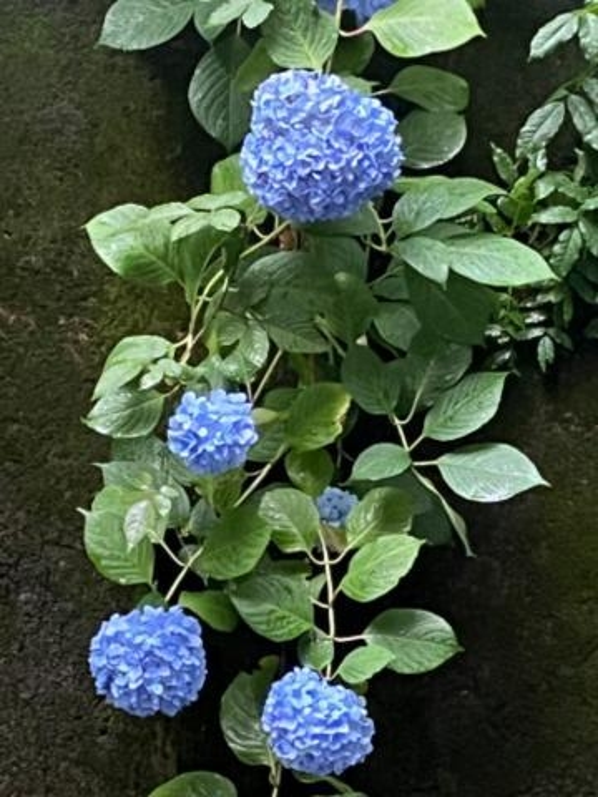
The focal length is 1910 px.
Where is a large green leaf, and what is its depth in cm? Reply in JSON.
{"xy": [489, 472], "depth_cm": 199.5}
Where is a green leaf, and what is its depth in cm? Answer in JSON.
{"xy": [221, 93], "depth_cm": 212.0}
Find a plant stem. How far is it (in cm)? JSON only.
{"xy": [329, 596], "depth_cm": 199.0}
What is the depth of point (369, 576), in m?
1.951
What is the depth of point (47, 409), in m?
2.114
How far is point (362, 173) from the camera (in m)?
1.900
